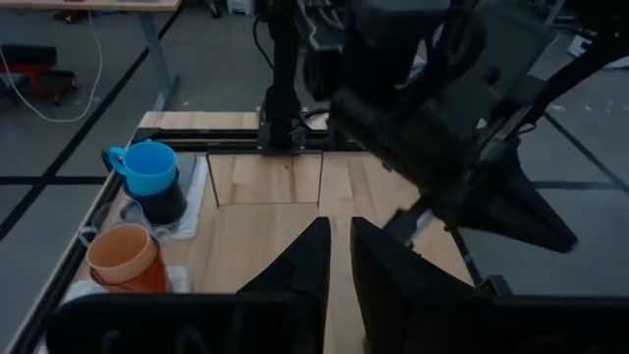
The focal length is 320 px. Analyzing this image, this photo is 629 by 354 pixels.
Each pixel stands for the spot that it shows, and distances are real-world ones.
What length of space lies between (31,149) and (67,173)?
0.397m

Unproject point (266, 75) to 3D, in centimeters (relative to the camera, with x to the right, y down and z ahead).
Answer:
(-46.3, -97.6, 297.1)

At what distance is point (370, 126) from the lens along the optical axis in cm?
26.4

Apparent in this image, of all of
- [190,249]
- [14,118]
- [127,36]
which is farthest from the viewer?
[127,36]

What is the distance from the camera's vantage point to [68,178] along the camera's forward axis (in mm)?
1889

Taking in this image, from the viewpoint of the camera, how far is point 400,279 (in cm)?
6.4

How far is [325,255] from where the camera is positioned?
78mm

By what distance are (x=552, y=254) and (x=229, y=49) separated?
3.260m

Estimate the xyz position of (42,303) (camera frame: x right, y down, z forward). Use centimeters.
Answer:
(-43.8, 19.8, 50.4)

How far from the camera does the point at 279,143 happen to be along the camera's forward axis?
81.9cm

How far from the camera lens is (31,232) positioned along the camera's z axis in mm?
1600

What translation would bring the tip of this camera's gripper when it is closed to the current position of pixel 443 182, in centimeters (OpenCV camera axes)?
(8.3, -1.7, 12.3)

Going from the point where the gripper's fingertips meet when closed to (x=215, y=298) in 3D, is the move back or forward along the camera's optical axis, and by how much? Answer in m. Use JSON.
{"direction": "back", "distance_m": 0.074}

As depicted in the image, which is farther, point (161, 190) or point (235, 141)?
point (235, 141)

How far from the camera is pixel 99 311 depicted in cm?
3.4

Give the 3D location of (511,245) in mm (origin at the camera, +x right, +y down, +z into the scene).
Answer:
(1065, 358, 1724)

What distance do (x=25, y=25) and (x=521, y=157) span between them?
4.942 metres

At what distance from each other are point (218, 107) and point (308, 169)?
196.8 centimetres

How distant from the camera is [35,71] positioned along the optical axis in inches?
92.45

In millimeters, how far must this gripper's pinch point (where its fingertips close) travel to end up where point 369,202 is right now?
629

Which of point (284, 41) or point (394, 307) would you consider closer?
point (394, 307)

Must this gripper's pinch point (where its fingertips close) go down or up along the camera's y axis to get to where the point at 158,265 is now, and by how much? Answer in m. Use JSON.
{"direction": "down", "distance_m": 0.103}

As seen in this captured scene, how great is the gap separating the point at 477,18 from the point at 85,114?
2.862m

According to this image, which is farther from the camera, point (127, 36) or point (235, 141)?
point (127, 36)

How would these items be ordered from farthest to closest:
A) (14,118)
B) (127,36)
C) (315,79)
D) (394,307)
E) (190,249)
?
(127,36) > (14,118) > (190,249) > (315,79) > (394,307)

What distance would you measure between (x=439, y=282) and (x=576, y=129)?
341.9 cm

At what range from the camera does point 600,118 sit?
2826 millimetres
